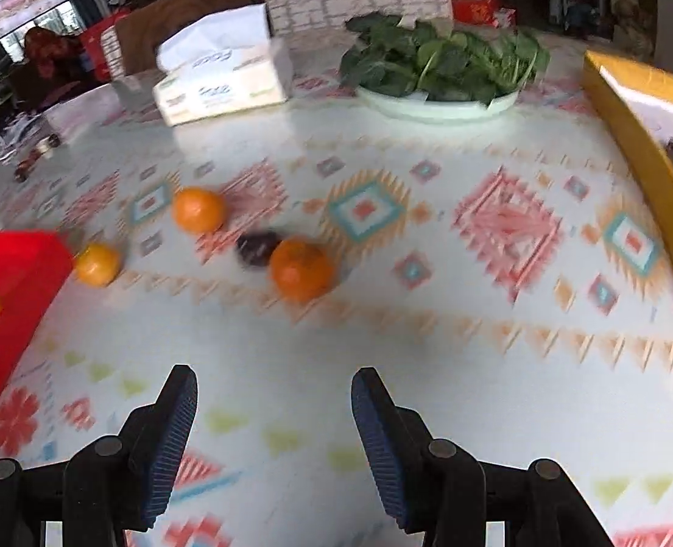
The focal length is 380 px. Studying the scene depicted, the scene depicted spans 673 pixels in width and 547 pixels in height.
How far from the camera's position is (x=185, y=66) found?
0.34 metres

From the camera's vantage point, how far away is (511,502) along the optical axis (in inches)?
2.61

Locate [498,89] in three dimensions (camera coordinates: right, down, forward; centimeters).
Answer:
(13.2, -14.0, 24.7)

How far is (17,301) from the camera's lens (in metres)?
0.20

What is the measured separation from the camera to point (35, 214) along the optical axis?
33.2 centimetres

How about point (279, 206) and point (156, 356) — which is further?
point (279, 206)

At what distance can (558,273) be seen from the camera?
18.1 cm

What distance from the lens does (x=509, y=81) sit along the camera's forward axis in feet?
0.82

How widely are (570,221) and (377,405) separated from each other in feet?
0.61

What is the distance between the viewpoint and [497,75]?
250 mm

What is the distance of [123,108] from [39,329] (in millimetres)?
429

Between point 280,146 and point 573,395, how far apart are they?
275 mm

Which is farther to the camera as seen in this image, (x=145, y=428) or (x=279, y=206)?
(x=279, y=206)

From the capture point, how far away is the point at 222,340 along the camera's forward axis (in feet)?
0.62

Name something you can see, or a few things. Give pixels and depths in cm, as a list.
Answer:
- dark fruit (257, 247): 20.8 cm

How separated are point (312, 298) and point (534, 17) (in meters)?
3.69

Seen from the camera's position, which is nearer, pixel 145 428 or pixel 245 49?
pixel 145 428

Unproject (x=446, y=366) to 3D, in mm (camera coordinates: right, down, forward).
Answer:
(51, 41, 162)
